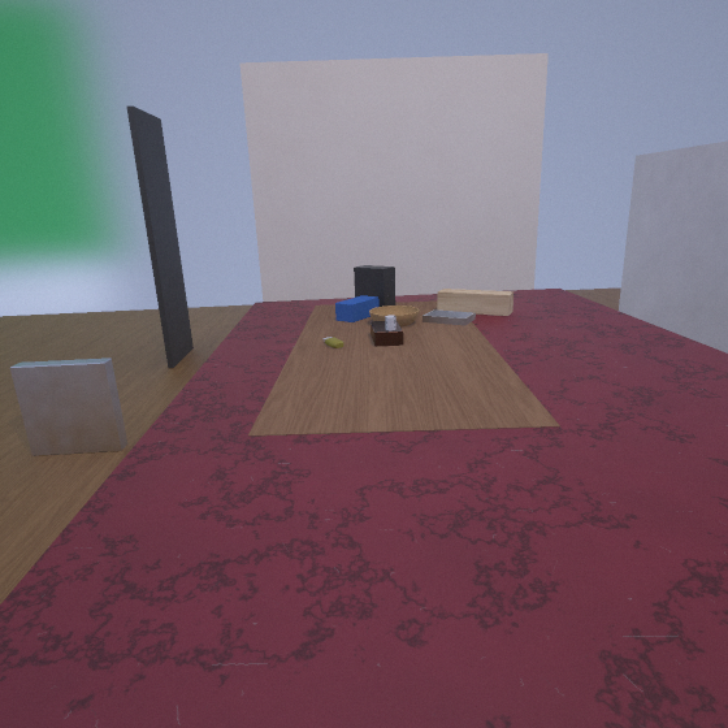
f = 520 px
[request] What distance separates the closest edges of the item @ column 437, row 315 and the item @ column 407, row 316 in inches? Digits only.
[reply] 0.3
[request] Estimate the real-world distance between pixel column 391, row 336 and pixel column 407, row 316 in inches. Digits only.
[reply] 3.9
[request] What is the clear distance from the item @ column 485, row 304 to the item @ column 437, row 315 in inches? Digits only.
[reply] 1.3
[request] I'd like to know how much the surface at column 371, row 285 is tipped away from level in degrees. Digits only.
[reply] 90
